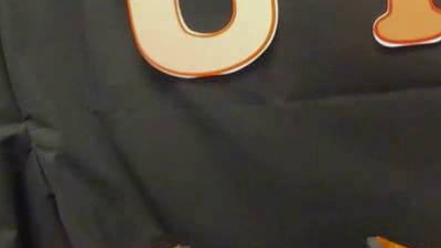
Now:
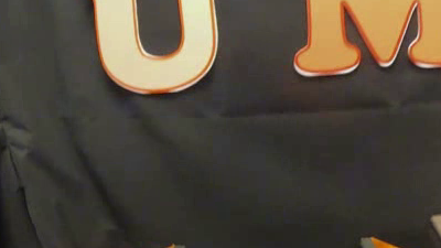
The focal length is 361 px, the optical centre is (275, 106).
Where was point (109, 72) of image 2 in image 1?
[147, 55]
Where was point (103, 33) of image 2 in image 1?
[136, 11]
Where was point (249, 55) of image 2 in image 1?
[317, 26]
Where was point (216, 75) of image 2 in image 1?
[278, 51]
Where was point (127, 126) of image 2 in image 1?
[172, 118]
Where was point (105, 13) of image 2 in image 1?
out of view
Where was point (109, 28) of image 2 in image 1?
[144, 4]
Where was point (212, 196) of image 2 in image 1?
[277, 196]
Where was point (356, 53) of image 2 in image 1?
out of view
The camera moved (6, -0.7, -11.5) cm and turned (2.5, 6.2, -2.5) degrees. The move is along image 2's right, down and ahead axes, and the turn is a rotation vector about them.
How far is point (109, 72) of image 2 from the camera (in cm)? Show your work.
Same point in image 1: (147, 55)
Lens distortion: too large to triangulate
Depth ≈ 70.0 cm
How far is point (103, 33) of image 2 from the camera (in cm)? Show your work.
Same point in image 1: (136, 11)
Lens distortion: too large to triangulate
Depth ≈ 69.1 cm
